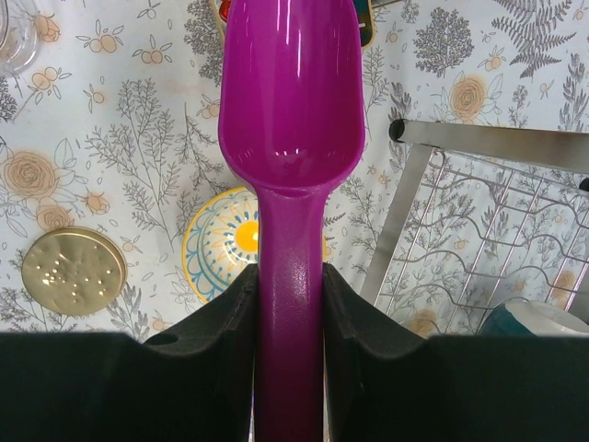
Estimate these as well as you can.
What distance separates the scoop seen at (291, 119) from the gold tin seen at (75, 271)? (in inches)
approx. 10.8 inches
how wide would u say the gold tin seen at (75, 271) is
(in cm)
approx. 8.2 centimeters
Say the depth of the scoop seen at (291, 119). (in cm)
approx. 15.0 centimeters
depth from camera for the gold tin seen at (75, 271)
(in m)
approx. 0.323 meters
